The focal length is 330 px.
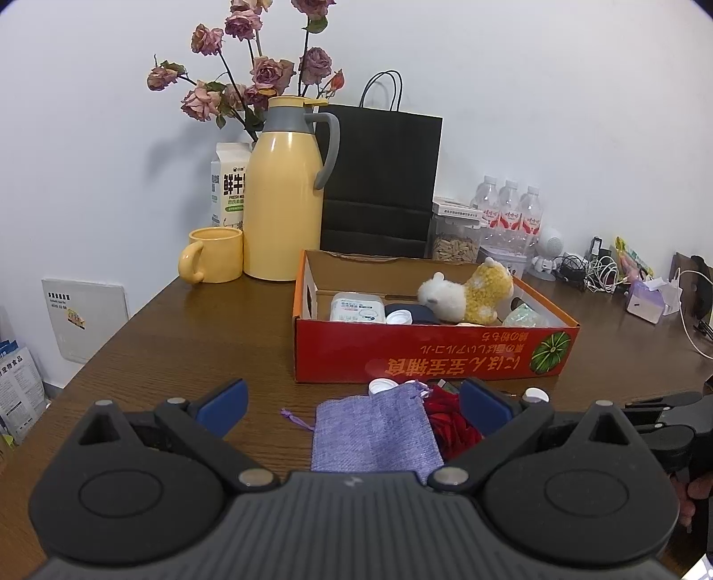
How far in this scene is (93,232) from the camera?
750 millimetres

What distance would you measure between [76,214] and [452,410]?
3.590 ft

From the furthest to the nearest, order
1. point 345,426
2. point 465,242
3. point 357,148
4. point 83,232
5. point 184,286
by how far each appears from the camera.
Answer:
point 83,232 → point 465,242 → point 357,148 → point 184,286 → point 345,426

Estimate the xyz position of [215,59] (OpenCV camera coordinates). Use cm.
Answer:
(-33.9, -57.8, 60.2)

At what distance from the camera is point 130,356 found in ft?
1.020

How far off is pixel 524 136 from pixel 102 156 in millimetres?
1136

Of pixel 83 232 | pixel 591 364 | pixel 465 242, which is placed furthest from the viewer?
pixel 83 232

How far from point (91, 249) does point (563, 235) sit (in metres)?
1.391

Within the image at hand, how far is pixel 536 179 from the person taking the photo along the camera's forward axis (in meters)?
0.742

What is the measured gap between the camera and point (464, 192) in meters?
0.758

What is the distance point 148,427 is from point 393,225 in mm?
636

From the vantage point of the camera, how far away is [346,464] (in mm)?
220

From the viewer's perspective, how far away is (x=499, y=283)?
1.349ft

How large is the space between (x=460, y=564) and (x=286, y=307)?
1.467 ft

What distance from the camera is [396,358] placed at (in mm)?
311

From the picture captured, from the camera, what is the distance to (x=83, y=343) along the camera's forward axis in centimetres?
87.8

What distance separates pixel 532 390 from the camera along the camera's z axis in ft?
1.025

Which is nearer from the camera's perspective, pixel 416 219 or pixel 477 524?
pixel 477 524

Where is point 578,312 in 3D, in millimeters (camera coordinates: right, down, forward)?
(466, 29, 582)

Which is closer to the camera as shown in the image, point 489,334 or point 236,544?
point 236,544

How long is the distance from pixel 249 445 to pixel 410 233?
1.785 ft

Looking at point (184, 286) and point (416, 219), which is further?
point (416, 219)

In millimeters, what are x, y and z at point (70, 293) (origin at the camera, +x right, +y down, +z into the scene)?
(-948, -15, 807)
